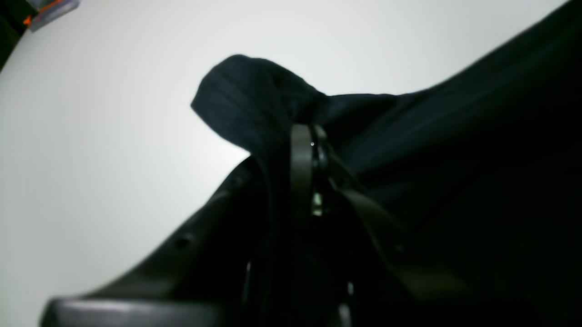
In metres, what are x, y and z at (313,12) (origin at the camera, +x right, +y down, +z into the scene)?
(0.020, -0.176, 0.283)

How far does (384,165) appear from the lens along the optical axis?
6.19 inches

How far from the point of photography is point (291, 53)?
10.13 inches

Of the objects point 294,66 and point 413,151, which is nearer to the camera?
point 413,151

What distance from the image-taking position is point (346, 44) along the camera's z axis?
244mm

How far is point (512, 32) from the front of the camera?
20.7cm

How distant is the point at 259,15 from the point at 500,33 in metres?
0.25

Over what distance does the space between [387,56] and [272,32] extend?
13.6 cm

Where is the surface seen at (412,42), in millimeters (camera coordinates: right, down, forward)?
(107, -114, 226)

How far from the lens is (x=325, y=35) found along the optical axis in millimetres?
258

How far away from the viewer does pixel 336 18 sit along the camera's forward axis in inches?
10.55

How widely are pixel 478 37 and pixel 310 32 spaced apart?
15.6 cm

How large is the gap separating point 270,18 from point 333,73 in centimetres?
13.5

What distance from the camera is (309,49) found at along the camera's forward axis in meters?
0.25

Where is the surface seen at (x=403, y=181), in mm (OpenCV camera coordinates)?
(69, 10, 158)

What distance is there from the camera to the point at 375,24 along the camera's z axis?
0.25 metres

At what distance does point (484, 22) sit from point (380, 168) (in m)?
0.18

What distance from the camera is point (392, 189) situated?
15.7 cm
